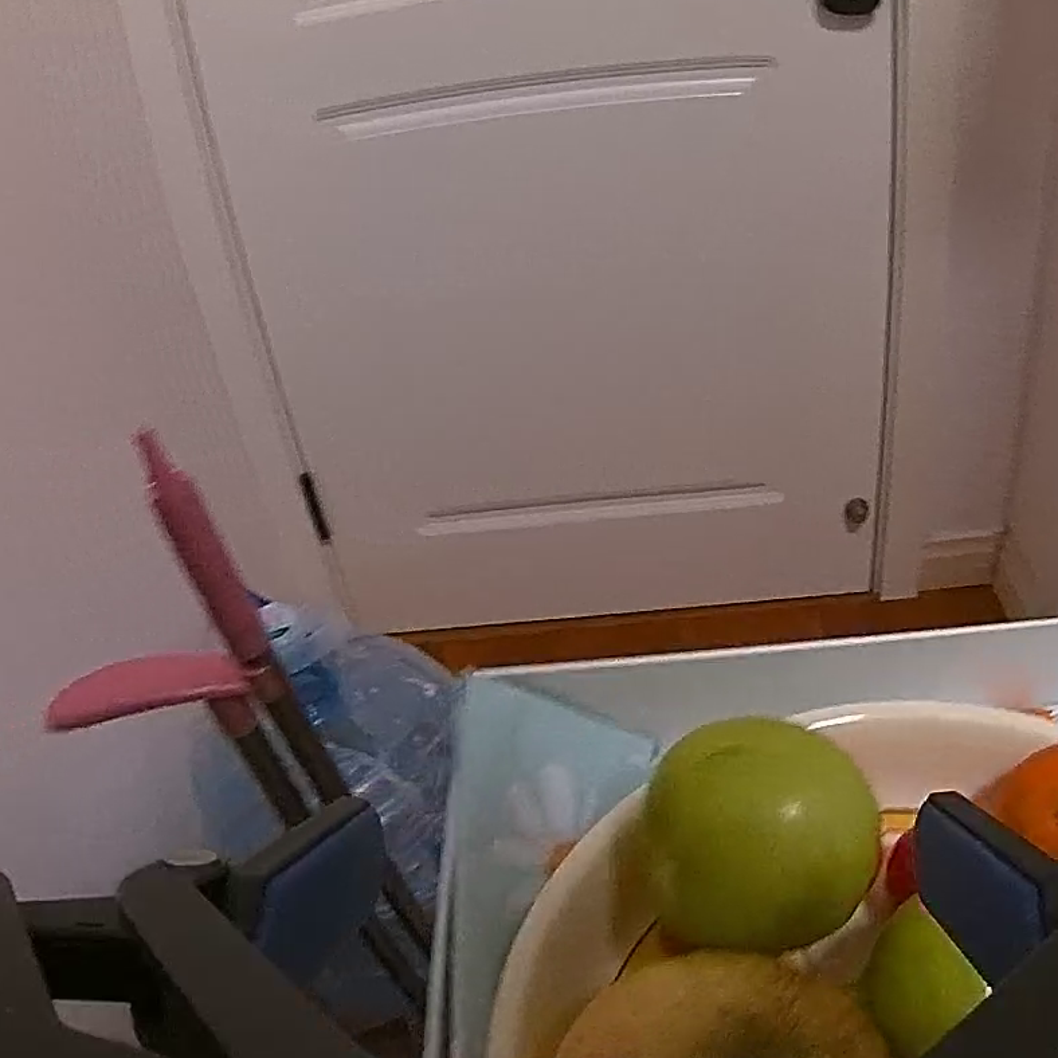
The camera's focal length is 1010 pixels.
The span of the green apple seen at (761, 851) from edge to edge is 5cm.
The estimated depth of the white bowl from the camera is 24cm.
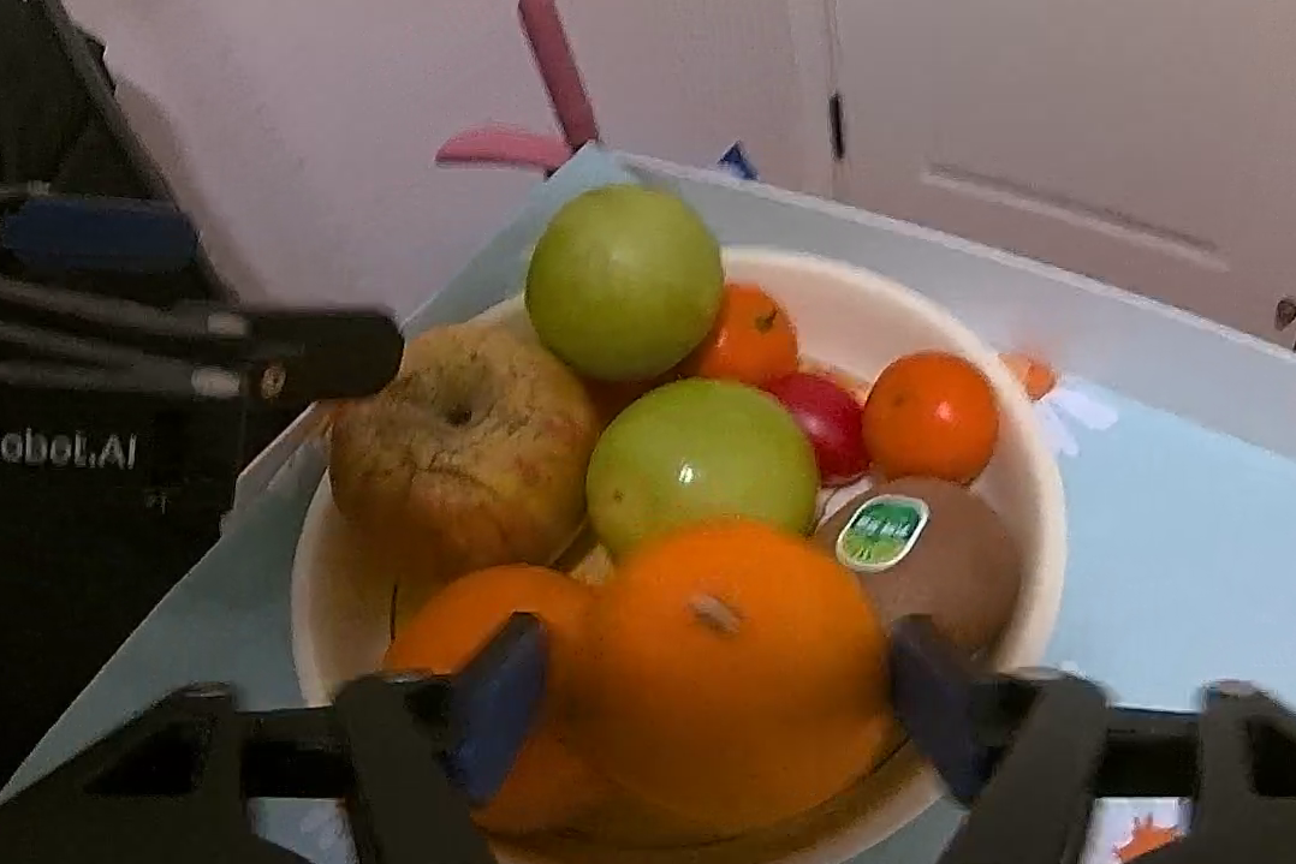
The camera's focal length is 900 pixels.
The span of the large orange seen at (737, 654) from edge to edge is 4cm.
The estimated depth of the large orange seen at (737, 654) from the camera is 12cm.
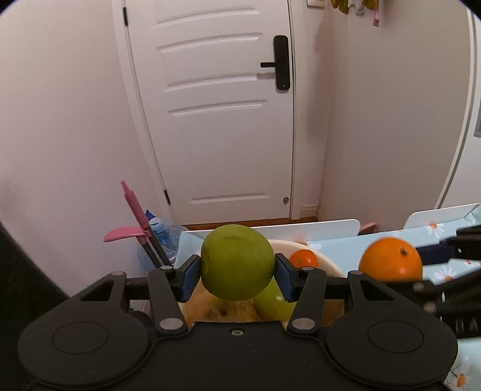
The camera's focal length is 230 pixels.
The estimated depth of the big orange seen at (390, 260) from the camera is 13cm.
